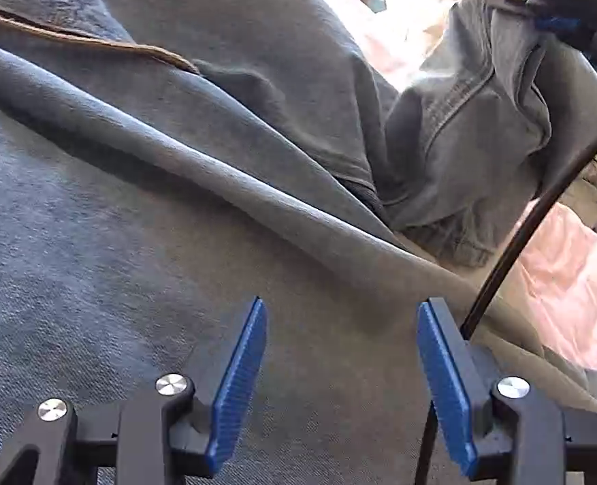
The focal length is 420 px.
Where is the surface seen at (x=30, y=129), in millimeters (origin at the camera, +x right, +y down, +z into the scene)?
(-105, -40, 134)

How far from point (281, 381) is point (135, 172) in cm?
10.0

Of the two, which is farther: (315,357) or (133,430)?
(315,357)

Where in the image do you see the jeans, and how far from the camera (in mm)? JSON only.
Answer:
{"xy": [67, 171], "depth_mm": 134}

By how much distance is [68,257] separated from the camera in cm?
12.4

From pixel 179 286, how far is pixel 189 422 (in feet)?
0.242

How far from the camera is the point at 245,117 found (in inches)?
7.25

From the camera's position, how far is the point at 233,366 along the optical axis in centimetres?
9.1

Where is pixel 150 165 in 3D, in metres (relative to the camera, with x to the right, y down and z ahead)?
(-0.058, -0.029, 0.154)

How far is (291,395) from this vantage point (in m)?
0.166

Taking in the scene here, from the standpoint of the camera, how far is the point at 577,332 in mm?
380

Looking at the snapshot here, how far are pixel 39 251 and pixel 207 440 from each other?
0.087 metres

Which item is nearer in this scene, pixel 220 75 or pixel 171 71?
pixel 171 71

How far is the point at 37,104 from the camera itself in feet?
0.427

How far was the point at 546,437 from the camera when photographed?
0.200ft

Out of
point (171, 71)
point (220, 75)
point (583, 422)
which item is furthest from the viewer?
point (220, 75)

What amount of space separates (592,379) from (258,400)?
39.0 cm

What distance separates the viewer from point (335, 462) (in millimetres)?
171
